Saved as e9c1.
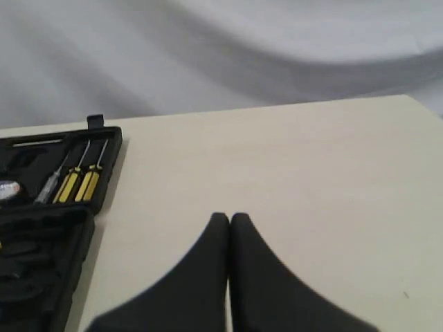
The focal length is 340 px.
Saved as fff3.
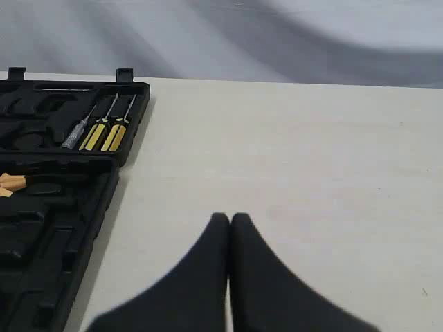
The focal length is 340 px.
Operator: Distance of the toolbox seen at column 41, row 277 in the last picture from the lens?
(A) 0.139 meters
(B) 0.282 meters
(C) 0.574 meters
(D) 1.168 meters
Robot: B
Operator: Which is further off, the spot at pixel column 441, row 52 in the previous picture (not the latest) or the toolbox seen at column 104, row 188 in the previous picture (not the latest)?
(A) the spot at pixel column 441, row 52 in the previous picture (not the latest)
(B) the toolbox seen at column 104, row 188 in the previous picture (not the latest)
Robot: A
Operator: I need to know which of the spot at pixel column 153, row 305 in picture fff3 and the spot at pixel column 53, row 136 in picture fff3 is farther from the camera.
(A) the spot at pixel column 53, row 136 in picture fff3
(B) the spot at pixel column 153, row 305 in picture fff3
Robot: A
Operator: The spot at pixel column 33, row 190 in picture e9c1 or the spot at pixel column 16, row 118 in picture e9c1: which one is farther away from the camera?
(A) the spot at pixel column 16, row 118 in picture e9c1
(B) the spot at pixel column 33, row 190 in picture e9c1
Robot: A
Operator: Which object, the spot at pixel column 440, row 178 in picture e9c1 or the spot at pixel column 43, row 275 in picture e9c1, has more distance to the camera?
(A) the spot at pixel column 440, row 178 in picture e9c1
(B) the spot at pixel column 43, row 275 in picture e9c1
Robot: A
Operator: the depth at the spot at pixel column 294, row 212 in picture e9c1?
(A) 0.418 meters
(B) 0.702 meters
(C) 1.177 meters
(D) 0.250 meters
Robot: A
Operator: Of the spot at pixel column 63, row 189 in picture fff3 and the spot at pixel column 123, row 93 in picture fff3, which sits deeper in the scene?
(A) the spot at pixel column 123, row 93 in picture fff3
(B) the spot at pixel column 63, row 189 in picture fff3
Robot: A
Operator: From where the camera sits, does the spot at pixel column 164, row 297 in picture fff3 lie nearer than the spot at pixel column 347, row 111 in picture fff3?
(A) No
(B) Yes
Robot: B
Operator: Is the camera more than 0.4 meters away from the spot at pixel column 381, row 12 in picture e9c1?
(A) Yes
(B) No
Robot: A
